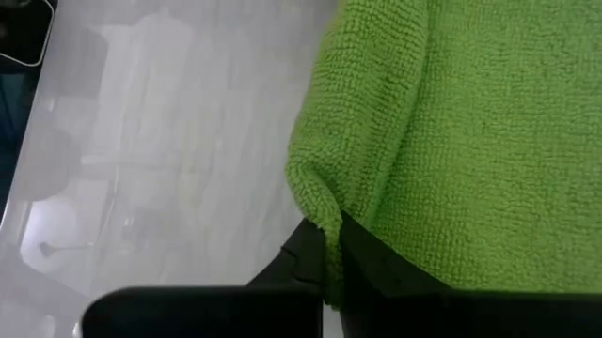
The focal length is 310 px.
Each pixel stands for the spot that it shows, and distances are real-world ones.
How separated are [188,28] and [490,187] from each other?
158 millimetres

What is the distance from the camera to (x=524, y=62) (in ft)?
0.36

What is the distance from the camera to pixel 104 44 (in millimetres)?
174

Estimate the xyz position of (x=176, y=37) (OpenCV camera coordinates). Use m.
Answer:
(-0.066, -0.071, 0.160)

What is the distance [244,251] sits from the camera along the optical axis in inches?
5.07

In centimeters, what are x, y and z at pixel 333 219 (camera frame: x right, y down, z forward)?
(1.0, 1.5, 9.3)

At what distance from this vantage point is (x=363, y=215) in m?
0.11

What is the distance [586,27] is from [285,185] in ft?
0.40

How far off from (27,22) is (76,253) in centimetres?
13.7

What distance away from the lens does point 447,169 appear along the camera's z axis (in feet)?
0.36

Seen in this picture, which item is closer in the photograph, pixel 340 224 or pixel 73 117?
pixel 340 224

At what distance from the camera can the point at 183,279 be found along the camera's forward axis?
0.442 ft

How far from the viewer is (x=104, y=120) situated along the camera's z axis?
164 mm

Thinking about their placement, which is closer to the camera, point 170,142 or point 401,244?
point 401,244

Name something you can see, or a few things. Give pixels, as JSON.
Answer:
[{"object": "cloth", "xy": [328, 258]}]

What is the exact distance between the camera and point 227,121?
0.14 meters

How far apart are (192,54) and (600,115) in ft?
0.56

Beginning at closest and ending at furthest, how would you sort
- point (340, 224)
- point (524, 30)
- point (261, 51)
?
point (340, 224) < point (524, 30) < point (261, 51)
